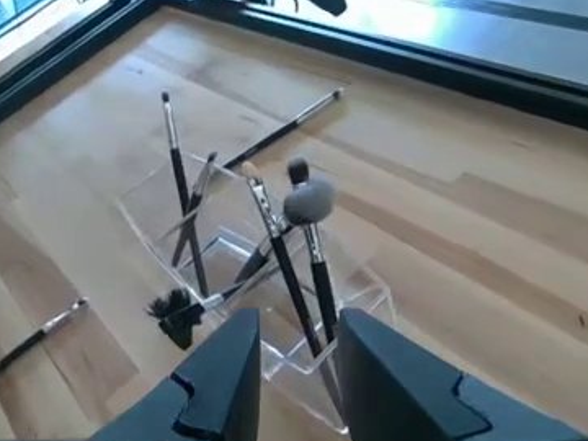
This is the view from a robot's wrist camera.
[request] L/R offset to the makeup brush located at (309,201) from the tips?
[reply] Right: 1.2 centimetres.
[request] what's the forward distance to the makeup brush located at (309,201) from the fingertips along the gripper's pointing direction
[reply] 13.2 centimetres.
